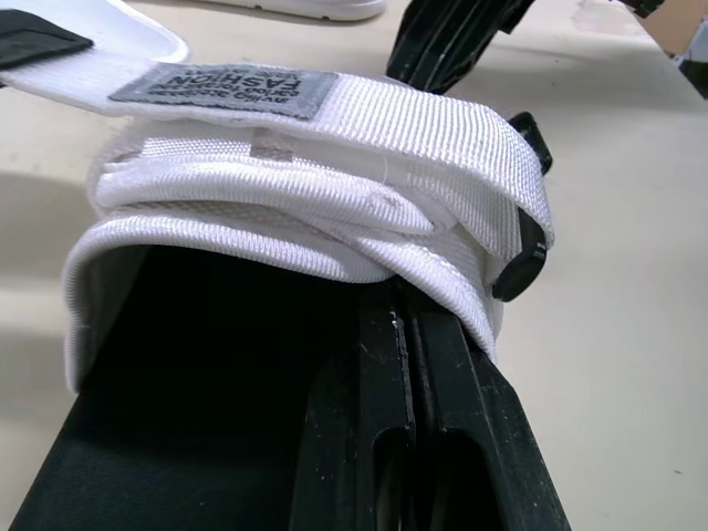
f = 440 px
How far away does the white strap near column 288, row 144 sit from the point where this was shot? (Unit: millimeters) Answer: Looking through the camera, the white strap near column 288, row 144 is about 70 millimeters away.
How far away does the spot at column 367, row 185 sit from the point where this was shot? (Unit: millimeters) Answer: Looking through the camera, the spot at column 367, row 185 is about 69 millimeters away.
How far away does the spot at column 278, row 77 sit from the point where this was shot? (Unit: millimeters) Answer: Looking through the camera, the spot at column 278, row 77 is about 79 millimeters away.
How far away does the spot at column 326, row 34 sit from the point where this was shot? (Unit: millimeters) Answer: Looking through the camera, the spot at column 326, row 34 is about 259 millimeters away.
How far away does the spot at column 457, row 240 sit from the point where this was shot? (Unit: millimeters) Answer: Looking through the camera, the spot at column 457, row 240 is about 75 millimeters away.
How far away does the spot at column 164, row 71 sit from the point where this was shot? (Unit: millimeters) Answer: Looking through the camera, the spot at column 164, row 71 is about 84 millimeters away.
